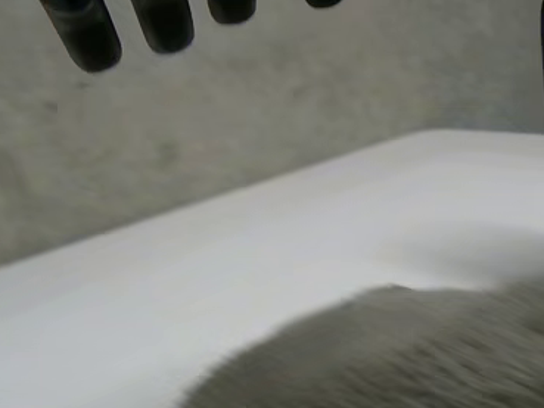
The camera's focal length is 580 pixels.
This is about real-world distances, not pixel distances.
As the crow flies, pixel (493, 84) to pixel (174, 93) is 60cm.
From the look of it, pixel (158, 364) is 38cm from the camera.
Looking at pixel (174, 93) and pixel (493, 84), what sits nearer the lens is pixel (174, 93).
